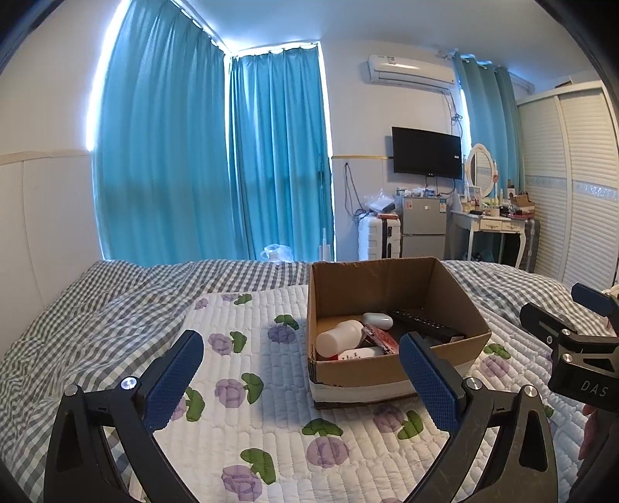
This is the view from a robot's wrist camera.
Prompt: I'm trying to figure out if the cardboard box seen at (360, 372) or the white bottle seen at (339, 337) is closer to the camera. Which?
Response: The closer one is the cardboard box.

Prompt: What's the distance from my viewpoint to the red packet seen at (381, 337), in centimeters?
Response: Approximately 29.4 cm.

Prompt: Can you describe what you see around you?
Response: I'm in a bedroom, looking across a bed with checked bedding and a white quilt with a purple flower pattern, where an open box holds assorted items. Behind the bed are closed blue curtains, a small fridge, a white suitcase and a dressing table with an oval mirror. A television and an air conditioner are on the wall, and a louvred wardrobe stands on the right.

Prompt: Who is nearer to the camera, the point seen at (422, 323) or point (116, 365)?
Response: Point (116, 365) is closest.

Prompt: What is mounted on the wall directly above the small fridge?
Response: A black television

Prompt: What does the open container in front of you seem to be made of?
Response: It seems to be made of brown cardboard.

Prompt: Please compute the straight-line distance between the white bottle seen at (339, 337) and the floral quilt seen at (240, 387). Use centimeters.
Response: Roughly 14.1 cm in a straight line.

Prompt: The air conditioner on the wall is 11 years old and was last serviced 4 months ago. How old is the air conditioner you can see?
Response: 11 years old

